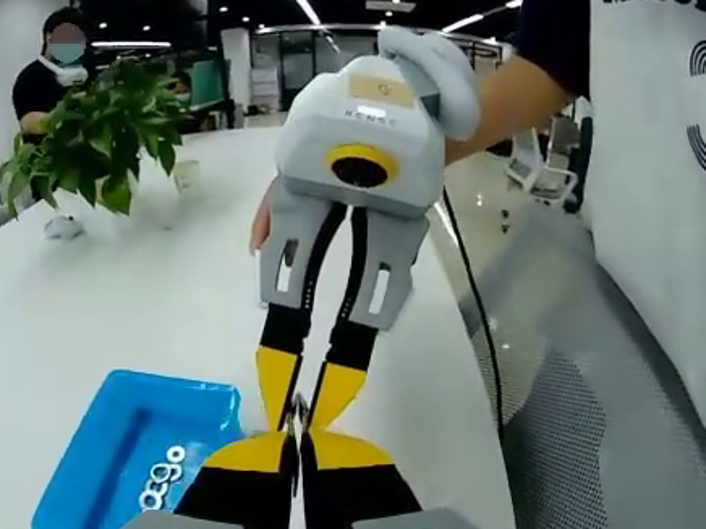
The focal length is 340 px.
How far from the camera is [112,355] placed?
30.4 centimetres

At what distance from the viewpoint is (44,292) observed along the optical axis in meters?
0.386

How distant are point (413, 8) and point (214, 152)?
5506 millimetres

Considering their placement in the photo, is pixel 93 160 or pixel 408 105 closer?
pixel 408 105

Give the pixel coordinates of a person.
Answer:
(62, 59)

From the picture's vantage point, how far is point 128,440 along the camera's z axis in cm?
21.8

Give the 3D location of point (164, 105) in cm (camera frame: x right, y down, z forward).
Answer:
(-33.1, -29.9, 50.7)

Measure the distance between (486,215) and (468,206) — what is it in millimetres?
242

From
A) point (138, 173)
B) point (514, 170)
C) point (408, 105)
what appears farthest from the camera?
point (514, 170)

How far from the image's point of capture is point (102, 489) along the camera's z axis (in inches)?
6.74

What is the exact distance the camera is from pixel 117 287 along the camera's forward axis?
414mm

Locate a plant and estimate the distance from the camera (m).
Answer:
[102,133], 0.392 m

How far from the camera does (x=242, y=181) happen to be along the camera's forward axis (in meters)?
0.829

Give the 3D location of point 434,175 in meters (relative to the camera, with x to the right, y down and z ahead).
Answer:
(0.034, -0.036, 0.136)

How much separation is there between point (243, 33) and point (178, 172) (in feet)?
21.176

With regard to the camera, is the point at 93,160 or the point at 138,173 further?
the point at 138,173

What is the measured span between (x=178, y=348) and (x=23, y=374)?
217 mm

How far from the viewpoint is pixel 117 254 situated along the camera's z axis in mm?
495

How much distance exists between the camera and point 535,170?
2032 mm
